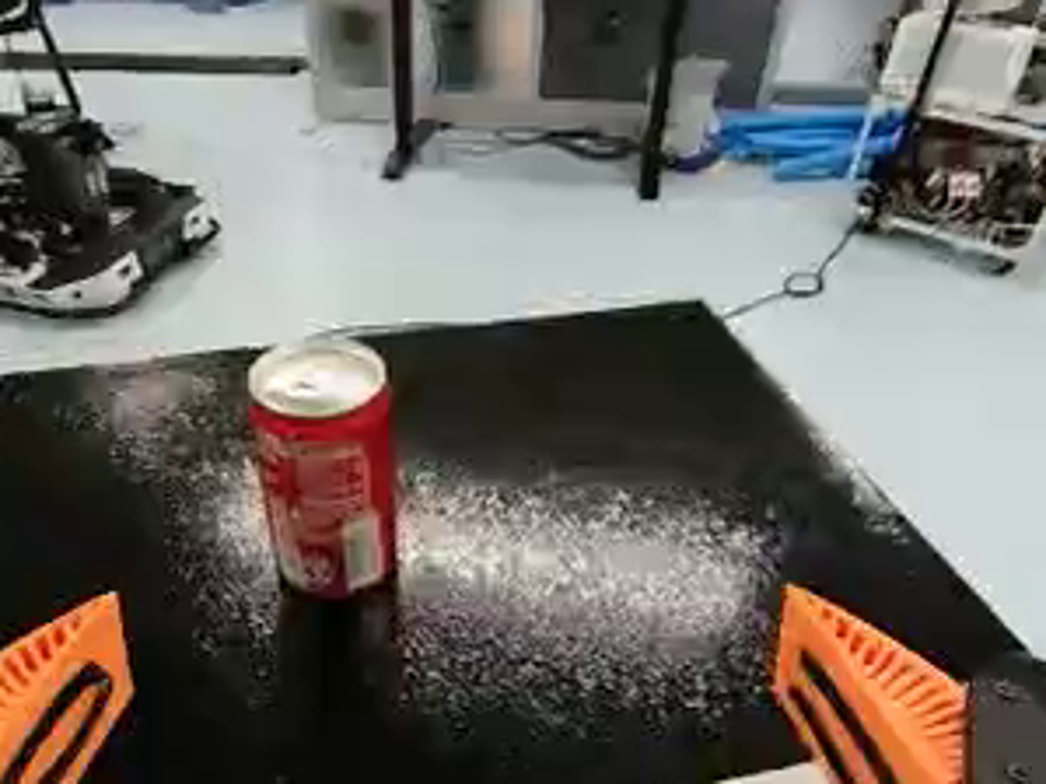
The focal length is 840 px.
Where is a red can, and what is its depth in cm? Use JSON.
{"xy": [323, 477], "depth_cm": 33.1}
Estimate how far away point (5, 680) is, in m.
0.14
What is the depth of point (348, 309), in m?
2.17
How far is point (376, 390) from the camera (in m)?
0.32
